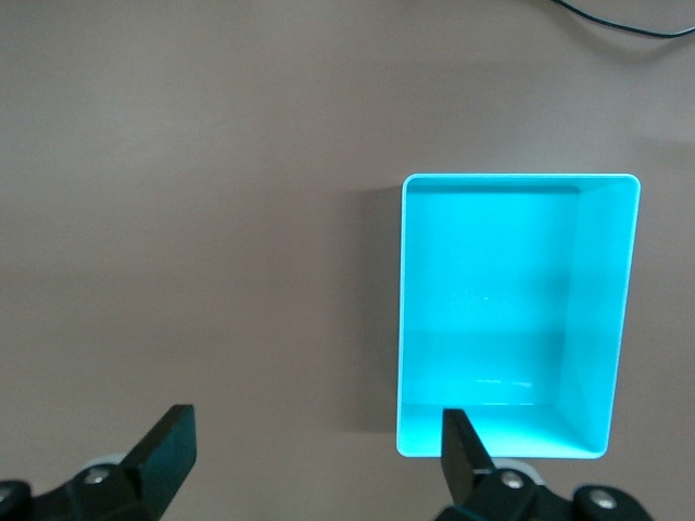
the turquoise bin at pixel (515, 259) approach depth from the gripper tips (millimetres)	380
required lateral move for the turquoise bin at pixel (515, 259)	right
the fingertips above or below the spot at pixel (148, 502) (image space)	above
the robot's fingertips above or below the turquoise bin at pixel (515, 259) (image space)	below
